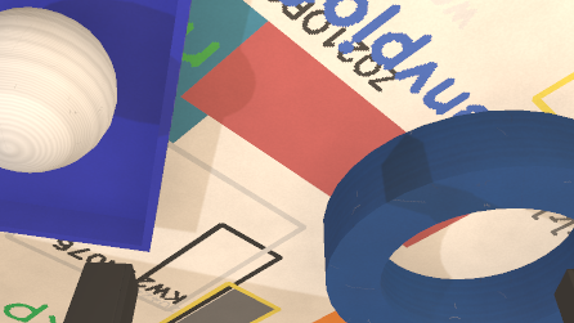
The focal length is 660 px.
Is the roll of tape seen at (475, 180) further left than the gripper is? no
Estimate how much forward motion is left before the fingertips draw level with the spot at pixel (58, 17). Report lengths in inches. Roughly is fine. 2 inches
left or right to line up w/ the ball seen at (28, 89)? left
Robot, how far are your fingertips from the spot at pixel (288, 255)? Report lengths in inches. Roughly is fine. 5 inches
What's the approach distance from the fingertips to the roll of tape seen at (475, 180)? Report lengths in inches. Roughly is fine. 2 inches
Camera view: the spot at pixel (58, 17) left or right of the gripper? left
